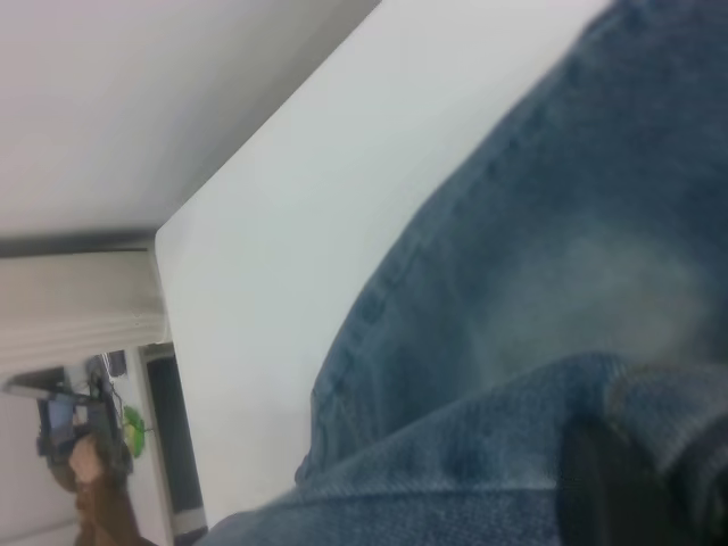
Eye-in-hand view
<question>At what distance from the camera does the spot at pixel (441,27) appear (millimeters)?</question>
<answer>369 mm.</answer>
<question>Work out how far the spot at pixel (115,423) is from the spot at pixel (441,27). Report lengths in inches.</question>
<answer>70.6 in.</answer>
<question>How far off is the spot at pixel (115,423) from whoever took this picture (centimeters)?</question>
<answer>192.5 cm.</answer>
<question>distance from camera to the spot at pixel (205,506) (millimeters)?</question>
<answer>855 mm.</answer>
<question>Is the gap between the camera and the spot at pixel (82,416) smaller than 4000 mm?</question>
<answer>Yes.</answer>
